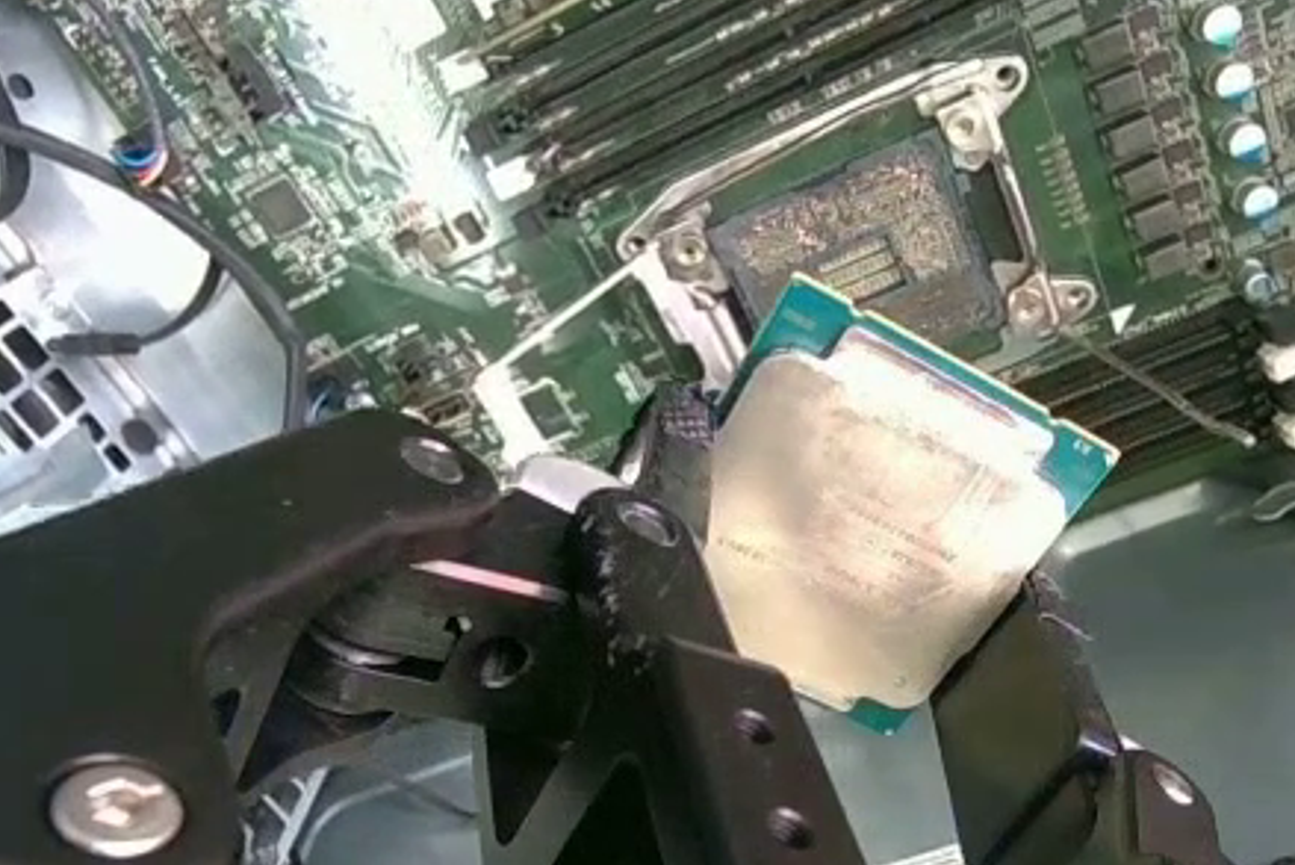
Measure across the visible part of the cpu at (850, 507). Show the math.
Actual size: about 4.3 cm
Edge pixels: (715, 431), (1010, 599)
Apparent size = sqrt((1010 - 715)^2 + (599 - 431)^2) = 339 px
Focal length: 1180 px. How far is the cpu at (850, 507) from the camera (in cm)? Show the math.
Depth = focal length * actual size / apparent size = 1180 * 4.3 / 339 = 15.0 cm
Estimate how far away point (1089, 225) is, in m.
0.28
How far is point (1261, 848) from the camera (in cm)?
22.5
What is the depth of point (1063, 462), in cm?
14.0
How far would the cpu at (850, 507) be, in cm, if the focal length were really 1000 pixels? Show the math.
Depth = focal length * actual size / apparent size = 1000 * 4.3 / 339 = 12.7 cm
